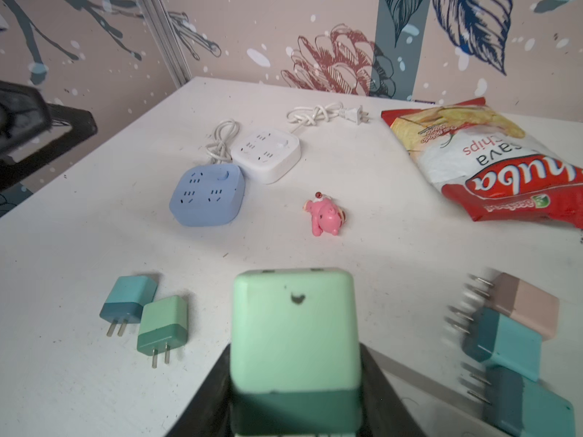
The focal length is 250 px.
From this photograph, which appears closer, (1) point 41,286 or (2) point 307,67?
(1) point 41,286

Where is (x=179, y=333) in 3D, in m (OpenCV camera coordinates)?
(-0.114, 0.110, 0.254)

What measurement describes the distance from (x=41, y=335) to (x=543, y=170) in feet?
1.955

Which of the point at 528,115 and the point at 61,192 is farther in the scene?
the point at 61,192

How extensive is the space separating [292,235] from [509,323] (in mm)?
231

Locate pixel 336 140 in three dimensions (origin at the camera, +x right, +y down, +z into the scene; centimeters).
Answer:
(8.2, -13.2, 43.9)

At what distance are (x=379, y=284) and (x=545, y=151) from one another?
0.244m

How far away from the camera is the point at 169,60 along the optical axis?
2.275 ft

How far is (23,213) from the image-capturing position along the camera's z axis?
0.441 m

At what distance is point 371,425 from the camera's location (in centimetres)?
6.9

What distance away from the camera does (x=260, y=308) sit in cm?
7.6

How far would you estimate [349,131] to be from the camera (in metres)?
0.449

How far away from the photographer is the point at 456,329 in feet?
0.775

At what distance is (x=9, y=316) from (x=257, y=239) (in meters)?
0.324

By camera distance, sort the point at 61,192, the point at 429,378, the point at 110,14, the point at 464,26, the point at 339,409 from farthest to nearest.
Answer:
the point at 110,14 → the point at 61,192 → the point at 464,26 → the point at 429,378 → the point at 339,409

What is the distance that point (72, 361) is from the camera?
0.900 ft

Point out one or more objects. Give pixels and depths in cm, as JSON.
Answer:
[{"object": "blue socket block", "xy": [208, 196], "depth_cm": 35.4}, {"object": "mint-green plug", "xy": [293, 325], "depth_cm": 7.5}]

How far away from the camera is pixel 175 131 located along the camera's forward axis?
53.8 centimetres
